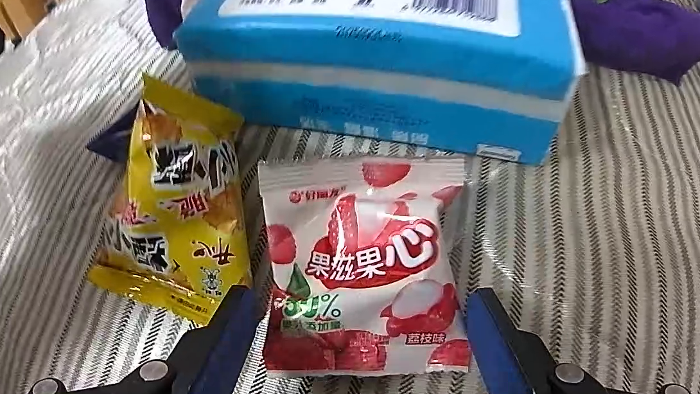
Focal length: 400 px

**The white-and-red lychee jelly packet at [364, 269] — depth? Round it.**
5 in

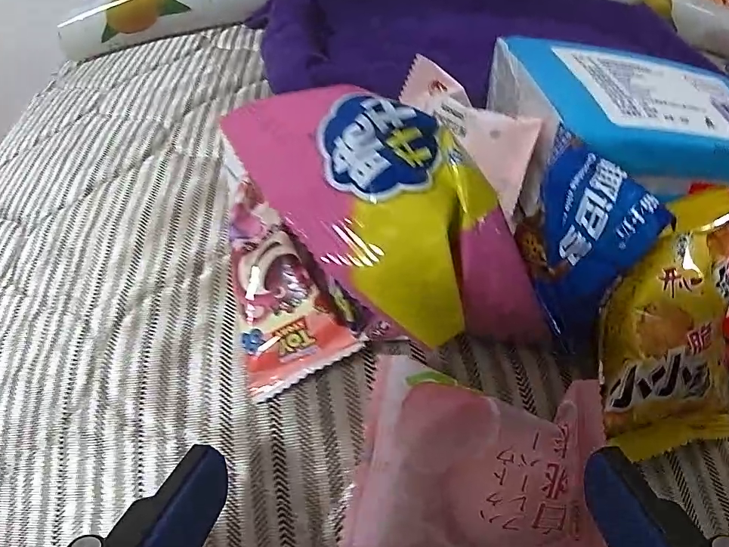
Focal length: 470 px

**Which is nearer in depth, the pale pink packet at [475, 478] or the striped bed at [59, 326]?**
the pale pink packet

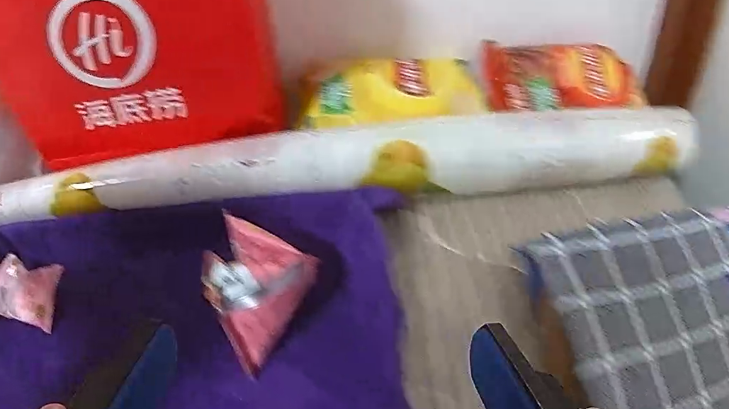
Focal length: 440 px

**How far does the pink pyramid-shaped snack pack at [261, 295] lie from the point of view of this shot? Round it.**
9 in

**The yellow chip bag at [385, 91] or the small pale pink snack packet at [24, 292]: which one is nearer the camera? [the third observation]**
the small pale pink snack packet

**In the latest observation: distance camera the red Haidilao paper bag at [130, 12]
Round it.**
10 in

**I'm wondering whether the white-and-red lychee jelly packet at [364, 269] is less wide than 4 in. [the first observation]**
yes

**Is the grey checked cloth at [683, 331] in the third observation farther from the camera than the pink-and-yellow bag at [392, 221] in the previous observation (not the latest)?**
yes

